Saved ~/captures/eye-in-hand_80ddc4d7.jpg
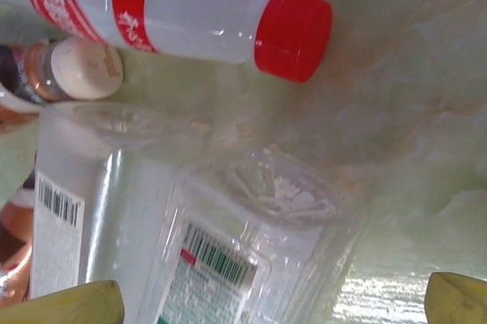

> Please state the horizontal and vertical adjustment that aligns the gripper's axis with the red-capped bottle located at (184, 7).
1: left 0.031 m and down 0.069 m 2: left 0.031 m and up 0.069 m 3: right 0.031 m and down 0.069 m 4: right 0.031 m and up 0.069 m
2
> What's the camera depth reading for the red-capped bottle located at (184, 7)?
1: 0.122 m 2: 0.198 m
1
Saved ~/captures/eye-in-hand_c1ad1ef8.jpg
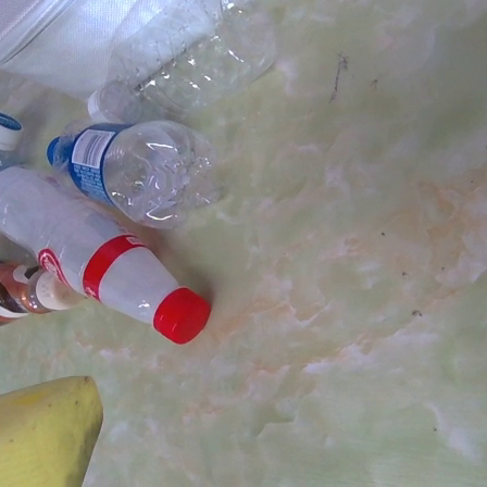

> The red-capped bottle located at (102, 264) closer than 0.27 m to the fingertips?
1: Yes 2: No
1
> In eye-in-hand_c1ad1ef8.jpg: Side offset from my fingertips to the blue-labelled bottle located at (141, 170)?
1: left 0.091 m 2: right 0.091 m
1
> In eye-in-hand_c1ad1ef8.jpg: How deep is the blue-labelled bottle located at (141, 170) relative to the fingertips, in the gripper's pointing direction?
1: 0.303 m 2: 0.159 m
2
